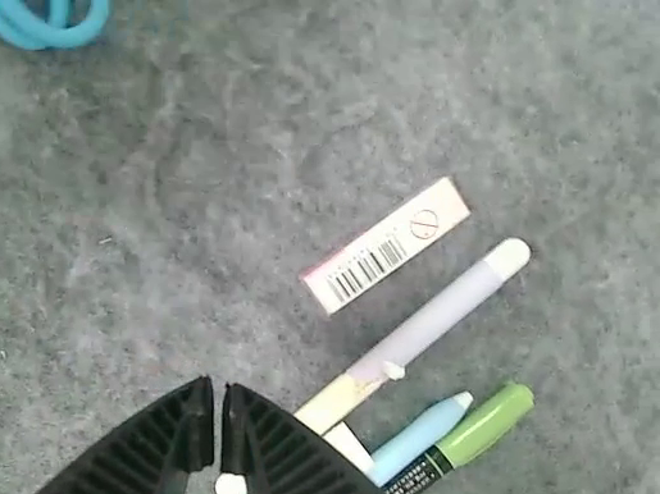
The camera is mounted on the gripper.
what length is the pink-white barcoded box
Report lengths in millimeters.
approximately 59 millimetres

Tell me the width of the pink-white barcoded box in the real world. Report lengths in millimeters.
approximately 17 millimetres

Give me the range from the camera to the pink-white barcoded box. Report lengths in millimeters.
approximately 195 millimetres

